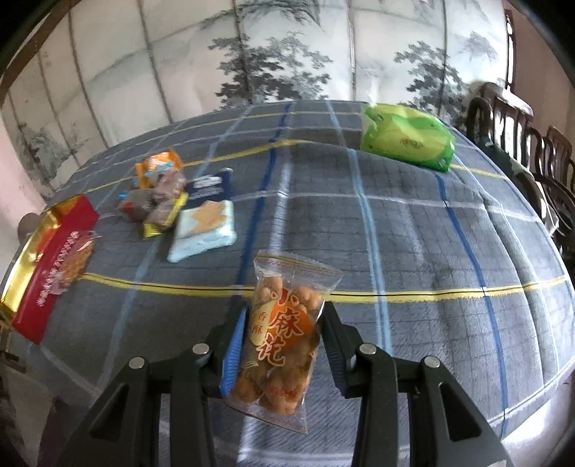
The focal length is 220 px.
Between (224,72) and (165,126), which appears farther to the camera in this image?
(224,72)

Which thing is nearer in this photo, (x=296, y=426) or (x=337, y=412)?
(x=296, y=426)

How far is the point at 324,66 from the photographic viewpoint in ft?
2.440

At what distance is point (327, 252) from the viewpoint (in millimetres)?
179

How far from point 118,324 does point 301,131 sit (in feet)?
1.279

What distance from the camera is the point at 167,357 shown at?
133 millimetres

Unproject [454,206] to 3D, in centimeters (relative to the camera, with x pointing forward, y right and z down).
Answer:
(19.5, 19.7, -4.8)

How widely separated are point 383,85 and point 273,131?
2.880 ft

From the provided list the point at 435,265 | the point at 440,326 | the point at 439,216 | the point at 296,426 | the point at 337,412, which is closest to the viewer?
the point at 296,426

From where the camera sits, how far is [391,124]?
0.755ft

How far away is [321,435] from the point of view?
0.304 feet

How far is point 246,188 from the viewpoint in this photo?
249 mm

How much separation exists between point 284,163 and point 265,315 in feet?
0.735

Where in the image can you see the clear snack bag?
(284, 345)

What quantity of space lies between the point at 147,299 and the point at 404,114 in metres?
0.374

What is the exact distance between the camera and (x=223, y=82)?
31.29 inches

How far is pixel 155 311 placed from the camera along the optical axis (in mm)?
159

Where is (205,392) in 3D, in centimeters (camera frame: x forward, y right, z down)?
(6.2, -2.7, 5.0)
